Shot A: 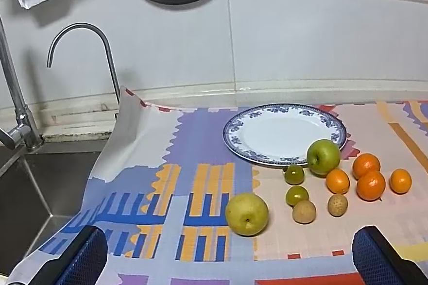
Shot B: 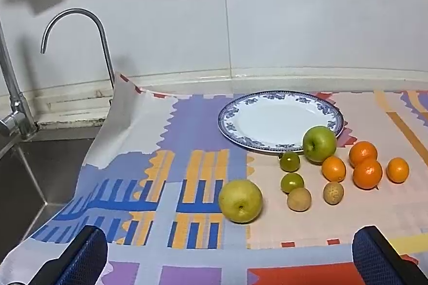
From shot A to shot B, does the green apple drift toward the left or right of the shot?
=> left
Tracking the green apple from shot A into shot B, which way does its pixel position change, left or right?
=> left
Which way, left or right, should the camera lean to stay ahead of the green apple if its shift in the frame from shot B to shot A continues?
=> right
